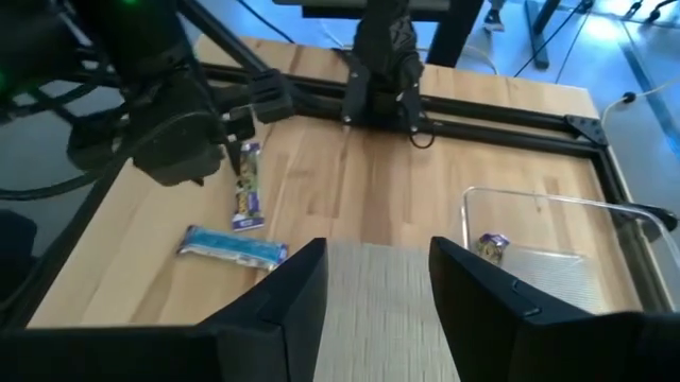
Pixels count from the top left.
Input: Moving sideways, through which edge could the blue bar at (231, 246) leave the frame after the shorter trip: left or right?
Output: left
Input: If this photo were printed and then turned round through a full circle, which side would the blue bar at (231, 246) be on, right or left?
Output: left
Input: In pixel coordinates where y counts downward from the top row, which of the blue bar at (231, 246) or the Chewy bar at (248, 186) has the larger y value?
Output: the blue bar
